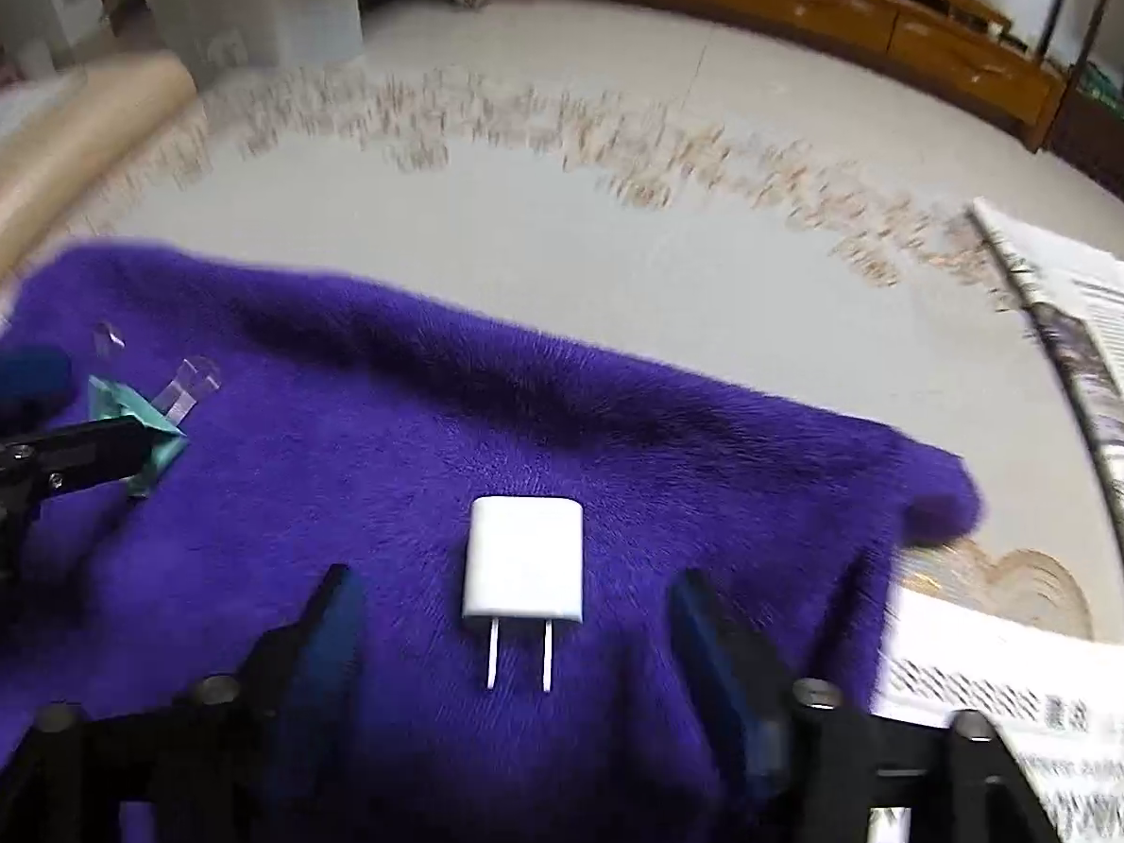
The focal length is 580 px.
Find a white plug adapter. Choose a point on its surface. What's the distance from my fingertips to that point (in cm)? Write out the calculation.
Where the fingertips would meet: pixel (520, 590), depth: about 12.9 cm
White plug adapter: pixel (522, 541), depth: about 13.1 cm
Forward = object depth - fingertip depth = 13.1 - 12.9 = 0.2 cm
Right of the fingertips: about 0.1 cm
Down from the fingertips: about -1.1 cm
Straight-line distance = sqrt(forward^2 + right^2 + down^2) = sqrt(0.2^2 + 0.1^2 + (-1.1)^2) = 1.1 cm
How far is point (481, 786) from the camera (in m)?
0.123
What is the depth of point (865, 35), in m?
1.178
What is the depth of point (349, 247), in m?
0.236
